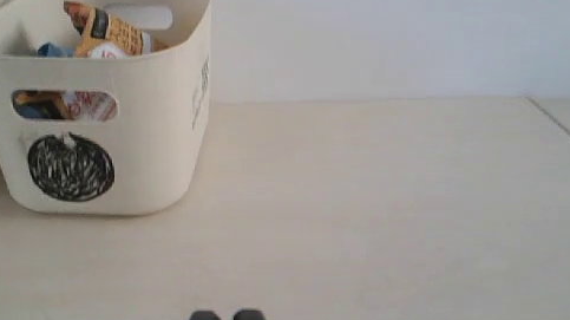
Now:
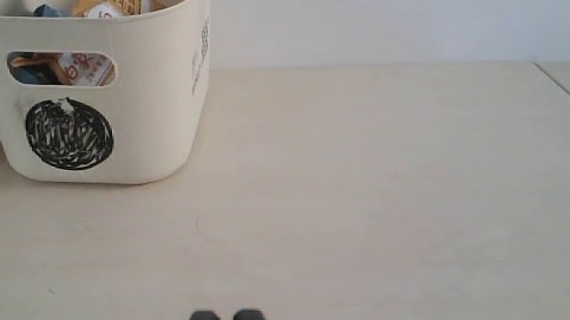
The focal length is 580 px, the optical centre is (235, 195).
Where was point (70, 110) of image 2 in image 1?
[72, 144]
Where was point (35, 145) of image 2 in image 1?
[37, 178]
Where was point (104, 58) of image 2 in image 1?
[106, 95]
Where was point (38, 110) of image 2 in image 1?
[40, 144]
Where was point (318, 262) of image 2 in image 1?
[313, 294]
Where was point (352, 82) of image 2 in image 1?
[347, 117]
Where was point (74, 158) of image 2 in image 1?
[76, 190]
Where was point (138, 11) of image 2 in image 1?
[140, 50]
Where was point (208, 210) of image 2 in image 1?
[205, 243]
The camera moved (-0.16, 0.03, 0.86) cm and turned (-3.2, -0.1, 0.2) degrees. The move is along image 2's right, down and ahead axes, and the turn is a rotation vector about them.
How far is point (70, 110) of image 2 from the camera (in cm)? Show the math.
Same point in image 1: (72, 144)
Lens distortion: small
Corrected for the turn = (72, 144) rotated by (3.2, 0.1, -0.2) degrees = (72, 112)
Parallax in x = 72 - 70 = 2 px, too small to triangulate
Estimated depth ≈ 42.9 cm
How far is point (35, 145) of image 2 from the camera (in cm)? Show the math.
Same point in image 1: (37, 178)
Lens distortion: small
Corrected for the turn = (37, 178) rotated by (3.2, 0.1, -0.2) degrees = (37, 146)
Parallax in x = 37 - 35 = 2 px, too small to triangulate
Estimated depth ≈ 45.3 cm
